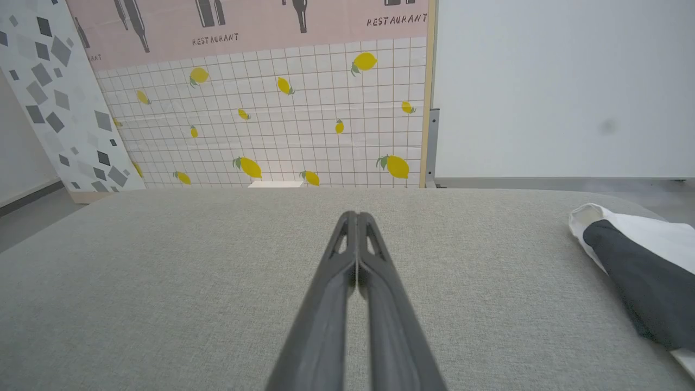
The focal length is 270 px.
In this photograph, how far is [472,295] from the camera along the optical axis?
0.246 metres

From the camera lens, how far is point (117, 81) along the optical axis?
99.2 centimetres

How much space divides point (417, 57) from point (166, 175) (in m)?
1.132

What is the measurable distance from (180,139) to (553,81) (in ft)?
4.628

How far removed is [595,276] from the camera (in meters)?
0.264

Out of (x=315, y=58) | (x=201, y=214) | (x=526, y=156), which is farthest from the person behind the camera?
(x=526, y=156)

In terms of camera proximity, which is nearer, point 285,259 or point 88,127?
point 285,259

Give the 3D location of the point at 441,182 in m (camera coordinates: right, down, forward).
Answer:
(0.400, -0.049, 1.142)

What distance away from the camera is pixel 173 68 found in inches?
36.79

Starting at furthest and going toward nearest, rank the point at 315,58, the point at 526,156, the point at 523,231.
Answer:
the point at 526,156 → the point at 315,58 → the point at 523,231

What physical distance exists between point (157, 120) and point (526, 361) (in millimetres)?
1309

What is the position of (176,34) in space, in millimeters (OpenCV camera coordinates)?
(-580, -541, 876)

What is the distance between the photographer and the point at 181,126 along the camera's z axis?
1043 millimetres

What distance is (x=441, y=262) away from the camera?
0.943ft

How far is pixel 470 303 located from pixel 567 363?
0.250ft

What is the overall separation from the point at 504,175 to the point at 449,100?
38.7cm

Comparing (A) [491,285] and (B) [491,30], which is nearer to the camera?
(A) [491,285]

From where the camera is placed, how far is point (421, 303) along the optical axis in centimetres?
24.2

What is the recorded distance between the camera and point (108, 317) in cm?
26.0

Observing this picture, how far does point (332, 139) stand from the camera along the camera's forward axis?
959mm

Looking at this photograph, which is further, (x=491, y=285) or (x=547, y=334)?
(x=491, y=285)

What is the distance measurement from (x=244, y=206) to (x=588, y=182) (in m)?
1.274

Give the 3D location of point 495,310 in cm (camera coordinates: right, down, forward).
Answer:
(12.9, 10.2, 23.1)
